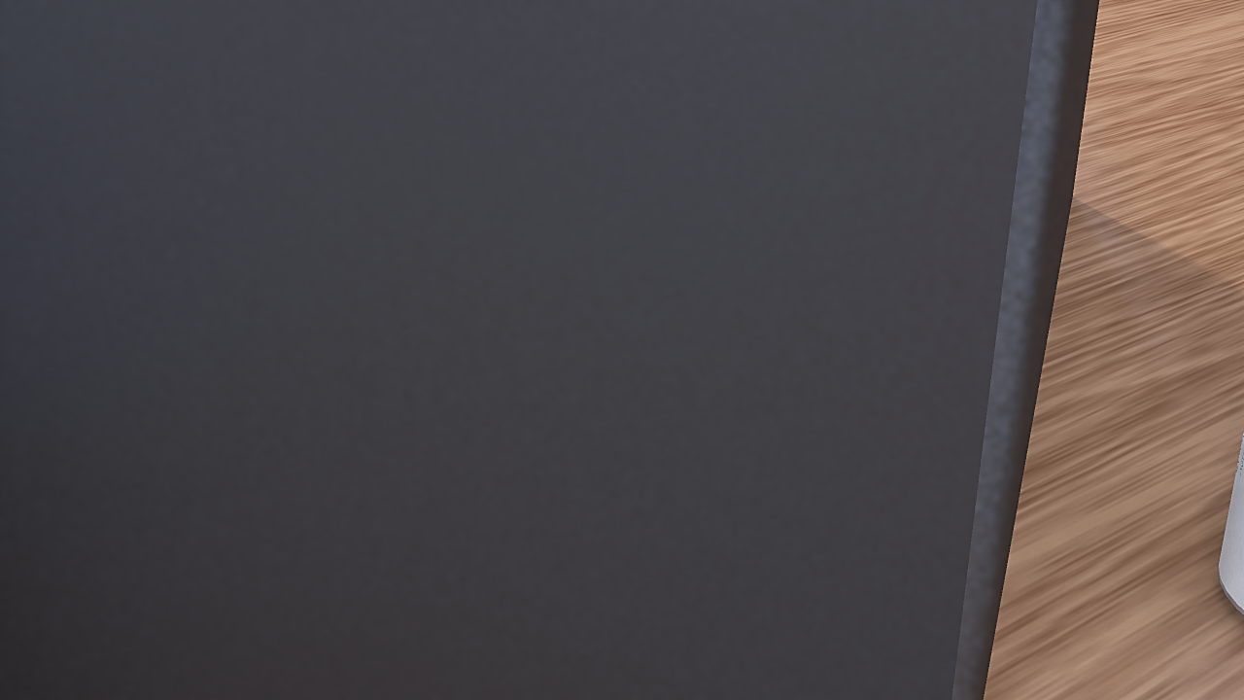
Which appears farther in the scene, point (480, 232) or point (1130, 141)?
point (1130, 141)

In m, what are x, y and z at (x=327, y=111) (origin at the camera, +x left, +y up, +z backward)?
(0.027, 0.022, -0.157)

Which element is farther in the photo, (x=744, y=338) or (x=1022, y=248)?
(x=1022, y=248)

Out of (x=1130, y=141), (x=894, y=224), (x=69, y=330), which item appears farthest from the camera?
(x=1130, y=141)

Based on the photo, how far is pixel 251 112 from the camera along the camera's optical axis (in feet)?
0.522

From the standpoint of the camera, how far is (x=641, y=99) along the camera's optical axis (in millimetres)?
148

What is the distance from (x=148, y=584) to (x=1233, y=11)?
0.732 metres

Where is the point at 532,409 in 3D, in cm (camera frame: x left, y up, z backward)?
(0.8, -0.6, -16.3)

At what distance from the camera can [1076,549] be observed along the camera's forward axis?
0.340 m

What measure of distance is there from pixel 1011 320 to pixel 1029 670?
141 mm

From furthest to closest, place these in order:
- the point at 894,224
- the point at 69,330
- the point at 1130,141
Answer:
the point at 1130,141, the point at 69,330, the point at 894,224

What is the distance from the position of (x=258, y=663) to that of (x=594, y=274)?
6.1 centimetres

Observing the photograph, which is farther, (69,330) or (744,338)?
(69,330)

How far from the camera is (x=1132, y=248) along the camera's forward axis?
50.2cm

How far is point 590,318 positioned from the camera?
157mm

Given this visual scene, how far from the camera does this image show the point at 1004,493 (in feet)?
0.794

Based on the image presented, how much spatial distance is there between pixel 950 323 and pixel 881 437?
0.50 inches

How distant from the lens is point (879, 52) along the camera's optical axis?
0.141 metres

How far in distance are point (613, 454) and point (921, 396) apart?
1.16 inches

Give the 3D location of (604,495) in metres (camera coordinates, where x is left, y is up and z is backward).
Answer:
(0.002, -0.014, -0.164)

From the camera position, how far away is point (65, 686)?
7.59 inches

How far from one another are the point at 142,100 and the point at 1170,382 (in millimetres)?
310

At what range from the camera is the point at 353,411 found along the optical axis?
0.168 m
